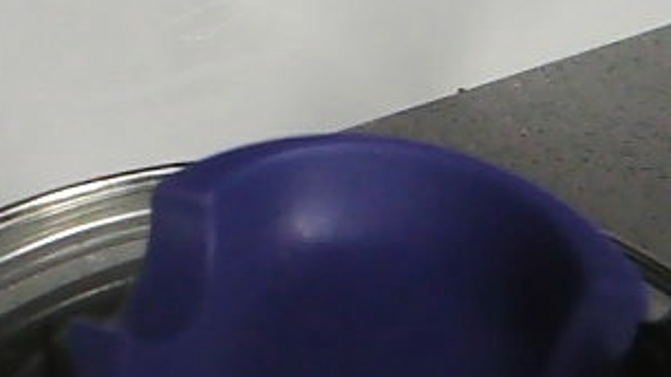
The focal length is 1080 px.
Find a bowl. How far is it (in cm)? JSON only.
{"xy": [356, 373], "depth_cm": 12.0}
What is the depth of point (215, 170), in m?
0.127
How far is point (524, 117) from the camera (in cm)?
53.1
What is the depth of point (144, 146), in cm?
45.3
